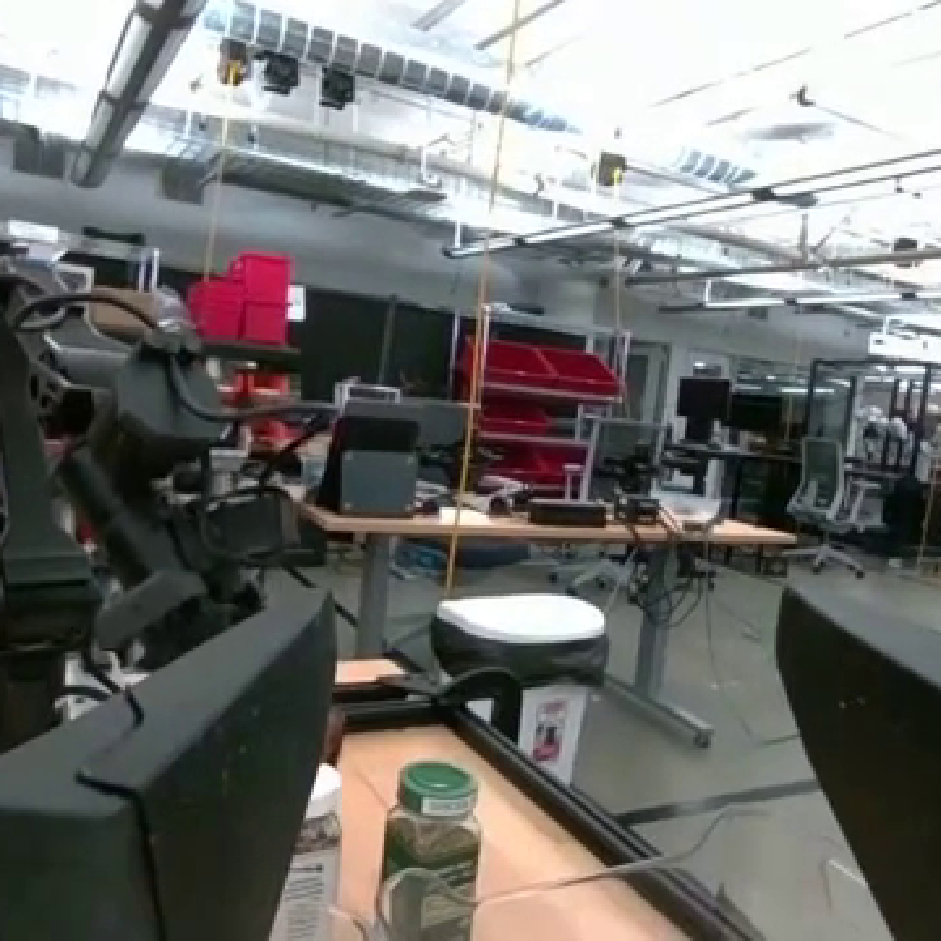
Prompt: Along the line the hand is pointing, how far ahead of the fingertips does the white-lidded jar at column 314, row 871 lie? Tell me briefly.
Response: Approx. 0.243 m.

Prompt: Relative to the TCP, is the green-lidded jar at column 429, row 822 off to the right? Yes or no?
Response: No.

Prompt: How far left or right should I steer the arm to line up with the white-lidded jar at column 314, row 871? Tell me briefly.
Response: 0.093 m to the left, more or less.

Prompt: Along the approach vector, what's the offset from the TCP to the green-lidded jar at column 429, row 822? Tell me briefly.
Response: The green-lidded jar at column 429, row 822 is 0.264 m ahead.

